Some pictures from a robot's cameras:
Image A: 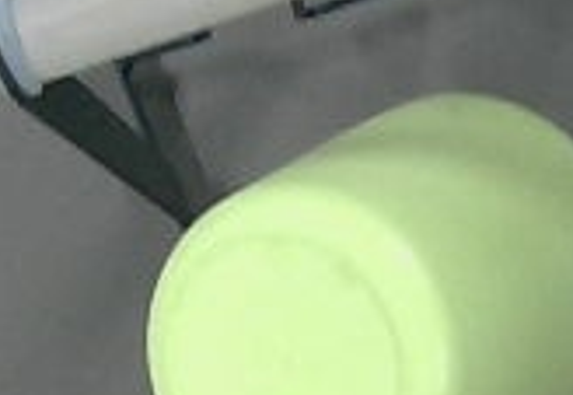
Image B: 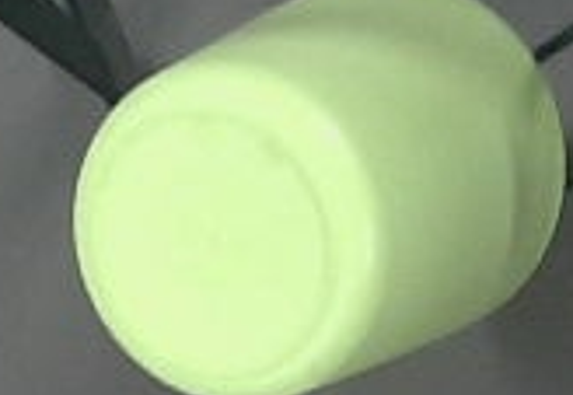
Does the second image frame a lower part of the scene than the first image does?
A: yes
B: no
A
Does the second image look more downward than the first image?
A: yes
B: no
A
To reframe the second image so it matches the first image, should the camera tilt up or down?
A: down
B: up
B
